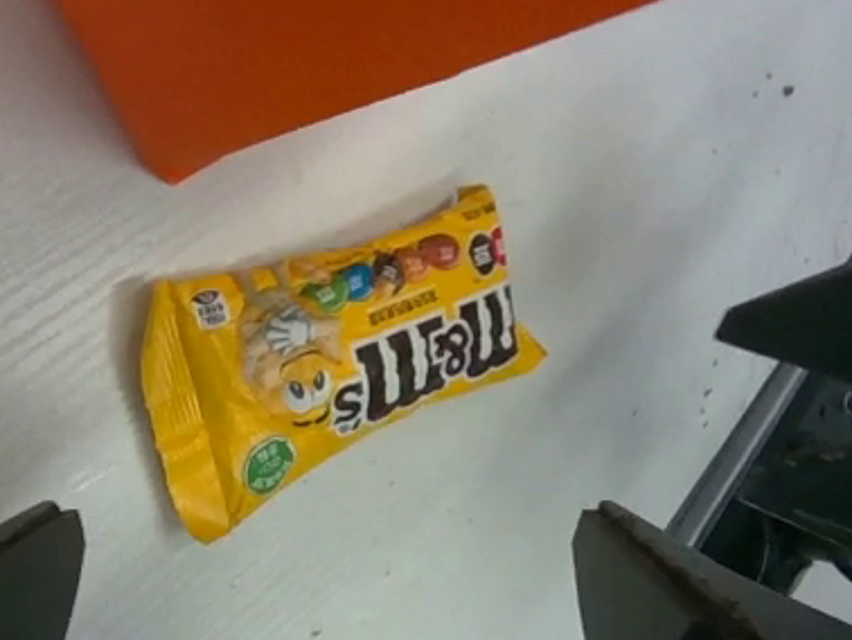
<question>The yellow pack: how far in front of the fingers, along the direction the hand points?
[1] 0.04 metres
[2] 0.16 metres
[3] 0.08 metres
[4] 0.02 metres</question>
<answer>[3] 0.08 metres</answer>
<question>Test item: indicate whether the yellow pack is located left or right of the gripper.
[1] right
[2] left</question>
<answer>[2] left</answer>
